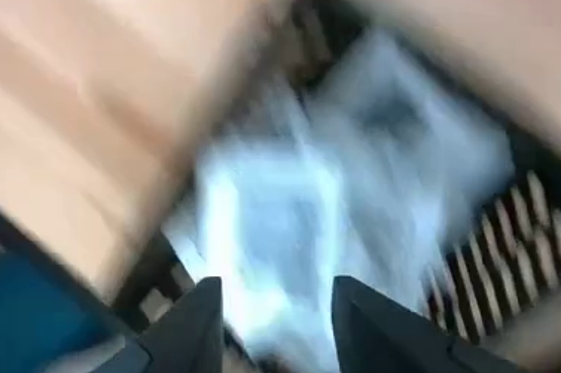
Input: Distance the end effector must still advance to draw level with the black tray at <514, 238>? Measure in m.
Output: Roughly 0.053 m ahead of the tips.
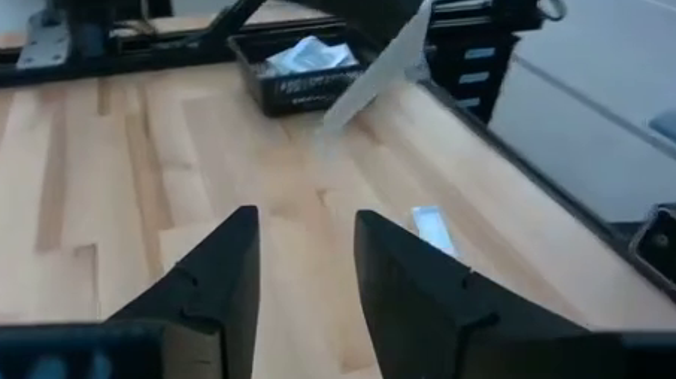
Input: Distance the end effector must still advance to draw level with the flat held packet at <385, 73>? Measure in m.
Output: Roughly 0.075 m ahead of the tips.
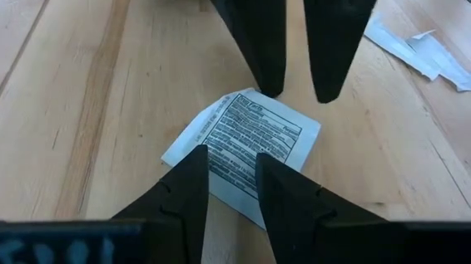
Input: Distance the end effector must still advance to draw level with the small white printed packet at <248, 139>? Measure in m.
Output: Roughly 0.011 m ahead of the tips.
